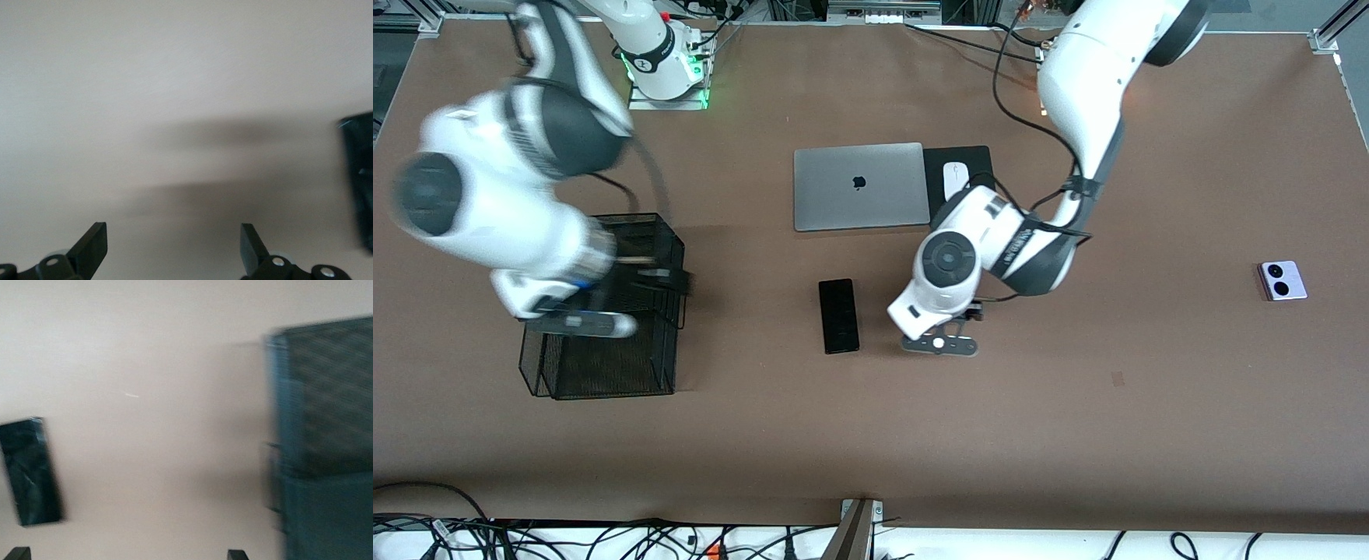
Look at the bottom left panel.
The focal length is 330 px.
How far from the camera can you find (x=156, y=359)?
43.4cm

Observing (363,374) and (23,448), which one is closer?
(363,374)

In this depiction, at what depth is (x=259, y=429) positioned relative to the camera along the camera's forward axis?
1.438 ft

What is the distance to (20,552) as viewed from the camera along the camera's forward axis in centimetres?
13.3

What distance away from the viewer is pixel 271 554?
0.460 meters

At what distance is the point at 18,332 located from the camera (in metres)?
0.439

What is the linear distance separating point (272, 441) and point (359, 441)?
4.16 inches

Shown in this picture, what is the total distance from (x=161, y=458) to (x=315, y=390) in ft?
0.696

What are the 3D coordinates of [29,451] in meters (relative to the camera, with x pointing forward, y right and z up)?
(0.457, -0.225, -0.045)

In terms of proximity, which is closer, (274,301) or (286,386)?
(286,386)

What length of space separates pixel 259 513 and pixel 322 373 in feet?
0.644

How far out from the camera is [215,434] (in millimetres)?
443

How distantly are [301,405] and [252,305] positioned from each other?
0.452 feet

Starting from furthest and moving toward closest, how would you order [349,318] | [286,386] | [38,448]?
[38,448] > [349,318] > [286,386]

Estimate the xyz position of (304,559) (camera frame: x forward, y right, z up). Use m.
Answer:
(0.361, 0.126, -0.150)

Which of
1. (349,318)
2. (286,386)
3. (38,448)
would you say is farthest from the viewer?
(38,448)

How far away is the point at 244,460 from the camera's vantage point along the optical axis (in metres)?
0.445

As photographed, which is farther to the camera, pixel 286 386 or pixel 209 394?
pixel 209 394

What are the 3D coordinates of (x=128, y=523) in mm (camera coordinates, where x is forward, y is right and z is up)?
(467, -84, -149)

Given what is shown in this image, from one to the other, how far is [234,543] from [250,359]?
24.9cm

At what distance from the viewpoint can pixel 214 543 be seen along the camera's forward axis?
46.3 cm

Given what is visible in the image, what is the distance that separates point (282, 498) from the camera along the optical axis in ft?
1.184

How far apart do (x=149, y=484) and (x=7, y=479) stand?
0.215m
